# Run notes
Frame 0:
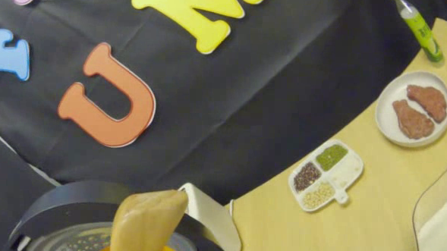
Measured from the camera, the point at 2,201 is 54 cm away.
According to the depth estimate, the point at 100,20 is 59 cm from the camera.
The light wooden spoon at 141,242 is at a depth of 9 cm.
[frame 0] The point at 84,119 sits 68 cm from the camera.
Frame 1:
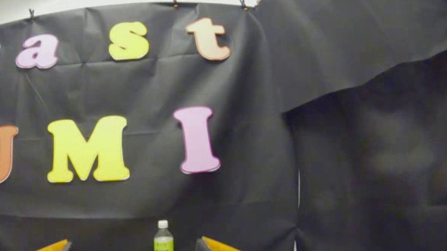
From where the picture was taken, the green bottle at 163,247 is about 65 cm away.
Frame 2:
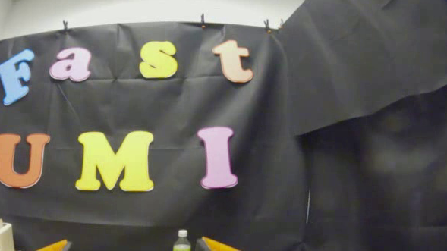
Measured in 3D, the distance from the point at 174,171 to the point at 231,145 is 29 cm.
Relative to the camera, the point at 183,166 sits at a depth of 106 cm.
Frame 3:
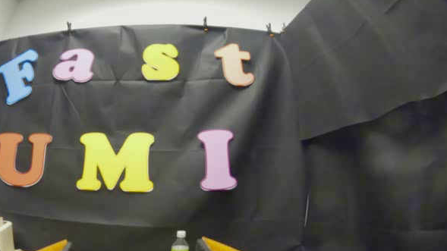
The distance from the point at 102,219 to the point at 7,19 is 246 cm.
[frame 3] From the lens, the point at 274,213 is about 110 cm away.
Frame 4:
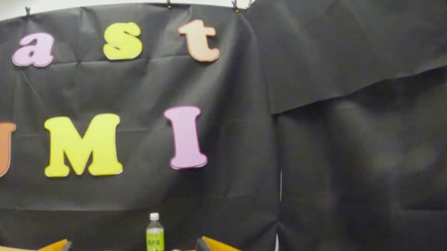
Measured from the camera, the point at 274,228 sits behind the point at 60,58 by 17 cm.
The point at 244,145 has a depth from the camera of 115 cm.
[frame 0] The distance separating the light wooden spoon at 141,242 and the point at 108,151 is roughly 71 cm.
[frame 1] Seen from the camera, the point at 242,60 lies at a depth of 115 cm.
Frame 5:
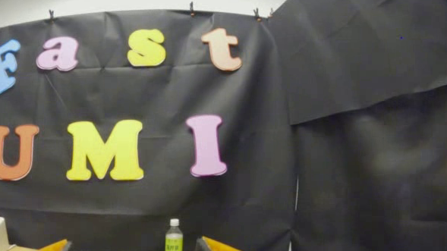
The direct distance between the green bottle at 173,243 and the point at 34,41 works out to 133 cm.
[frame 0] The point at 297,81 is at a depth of 64 cm.
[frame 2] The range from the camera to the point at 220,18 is 143 cm.
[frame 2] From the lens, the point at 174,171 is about 105 cm away.
